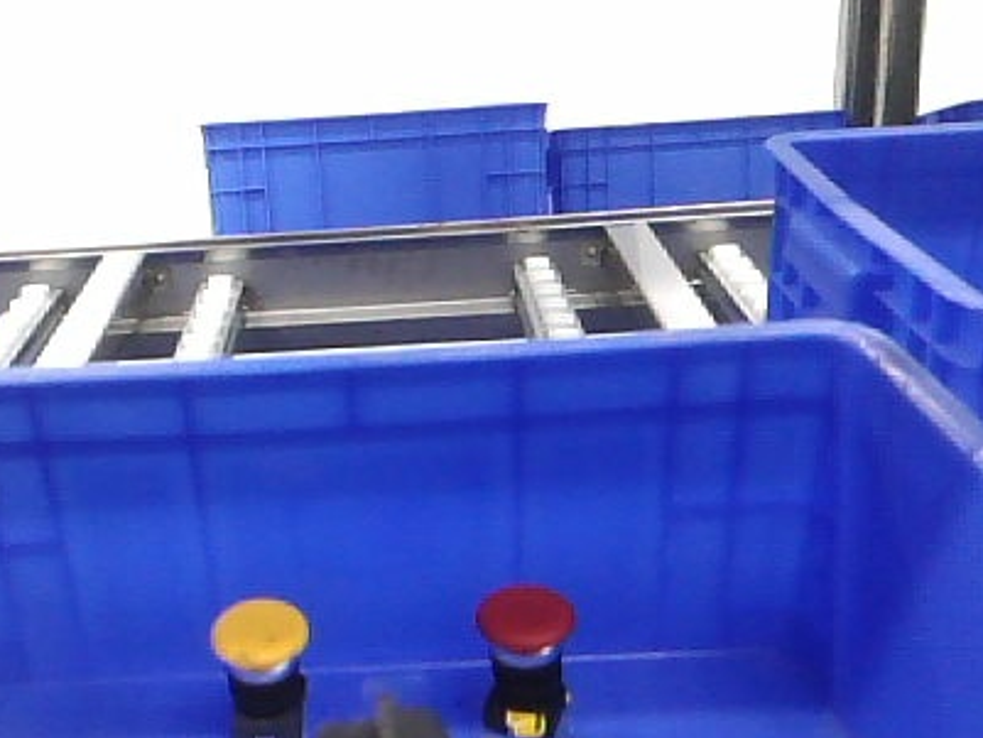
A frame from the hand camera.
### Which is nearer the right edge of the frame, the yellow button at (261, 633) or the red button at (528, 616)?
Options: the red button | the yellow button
the red button

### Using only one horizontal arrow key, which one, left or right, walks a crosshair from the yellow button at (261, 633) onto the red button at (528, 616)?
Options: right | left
right

